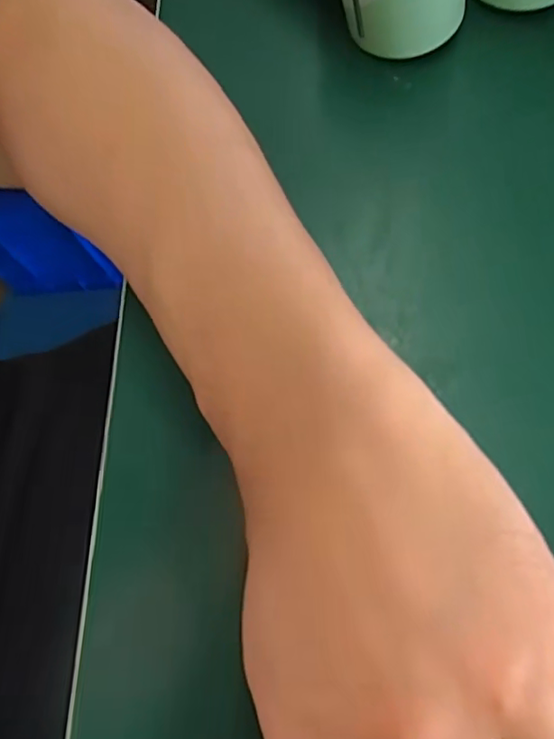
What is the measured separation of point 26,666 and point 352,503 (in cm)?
44.4

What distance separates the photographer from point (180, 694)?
28.9 cm

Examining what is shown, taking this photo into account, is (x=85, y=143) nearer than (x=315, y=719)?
No

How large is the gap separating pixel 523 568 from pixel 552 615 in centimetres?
1.3

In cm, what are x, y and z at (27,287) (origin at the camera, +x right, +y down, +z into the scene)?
(-45.4, -15.4, 112.5)

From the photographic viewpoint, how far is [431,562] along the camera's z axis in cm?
15.5

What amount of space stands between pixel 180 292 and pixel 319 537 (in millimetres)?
89

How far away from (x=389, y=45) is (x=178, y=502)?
0.243 meters

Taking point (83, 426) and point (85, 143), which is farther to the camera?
point (83, 426)

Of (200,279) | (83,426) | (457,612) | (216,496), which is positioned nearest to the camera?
(457,612)

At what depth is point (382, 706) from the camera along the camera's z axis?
0.150 meters

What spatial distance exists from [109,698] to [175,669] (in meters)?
0.029

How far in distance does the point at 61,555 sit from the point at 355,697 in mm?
407

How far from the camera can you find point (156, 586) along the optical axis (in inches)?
11.46

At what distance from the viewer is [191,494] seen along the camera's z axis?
0.284 meters

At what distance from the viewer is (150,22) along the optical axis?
0.248 metres

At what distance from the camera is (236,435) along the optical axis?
0.187 meters

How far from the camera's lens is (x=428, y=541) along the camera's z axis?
0.516ft

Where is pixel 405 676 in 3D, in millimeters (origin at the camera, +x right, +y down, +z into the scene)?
(30, 71, 150)

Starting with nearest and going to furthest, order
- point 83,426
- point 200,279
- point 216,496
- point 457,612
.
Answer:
point 457,612, point 200,279, point 216,496, point 83,426

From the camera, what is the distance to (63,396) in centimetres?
47.1

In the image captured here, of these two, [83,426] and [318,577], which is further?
[83,426]

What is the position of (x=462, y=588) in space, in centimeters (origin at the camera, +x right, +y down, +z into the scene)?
(4.6, 5.3, 15.3)
